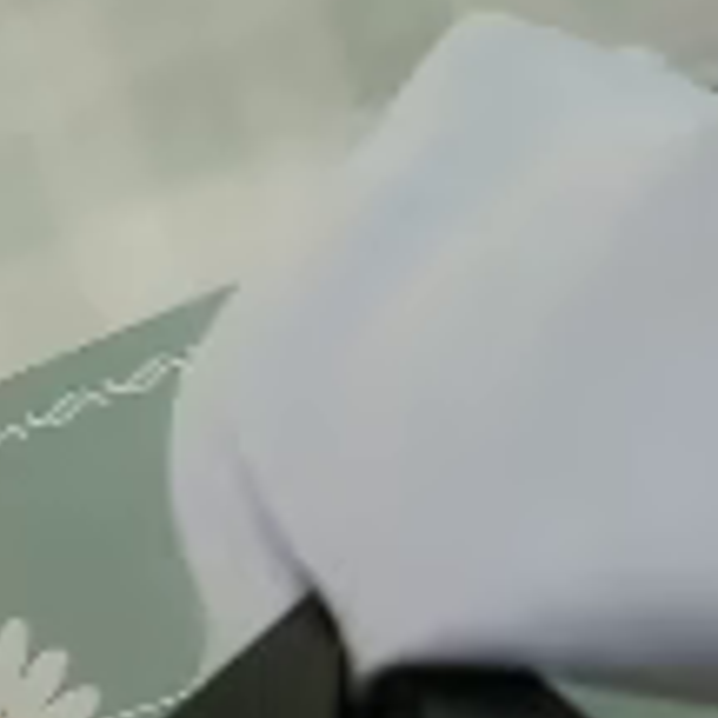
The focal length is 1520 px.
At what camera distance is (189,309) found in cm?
56.7

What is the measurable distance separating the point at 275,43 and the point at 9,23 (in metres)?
0.105

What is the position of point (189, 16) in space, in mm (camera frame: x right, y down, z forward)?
(-62, -125, 551)

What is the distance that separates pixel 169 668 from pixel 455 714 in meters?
0.446

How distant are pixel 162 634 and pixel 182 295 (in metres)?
0.130

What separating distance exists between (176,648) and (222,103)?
0.207 metres

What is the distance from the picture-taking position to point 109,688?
0.593 m

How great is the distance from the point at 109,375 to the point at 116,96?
10.5 centimetres

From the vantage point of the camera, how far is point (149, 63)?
21.96 inches

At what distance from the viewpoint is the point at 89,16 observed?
561mm

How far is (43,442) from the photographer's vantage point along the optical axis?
587mm

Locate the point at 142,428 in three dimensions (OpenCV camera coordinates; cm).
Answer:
(-8.2, 2.6, 57.5)

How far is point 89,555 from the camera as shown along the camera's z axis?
0.589 m

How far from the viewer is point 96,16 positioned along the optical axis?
560 mm

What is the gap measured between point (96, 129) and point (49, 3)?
0.050m

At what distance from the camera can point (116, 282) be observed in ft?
1.879

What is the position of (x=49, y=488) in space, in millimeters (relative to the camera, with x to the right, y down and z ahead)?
(-119, 50, 589)

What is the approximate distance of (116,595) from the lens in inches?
23.16
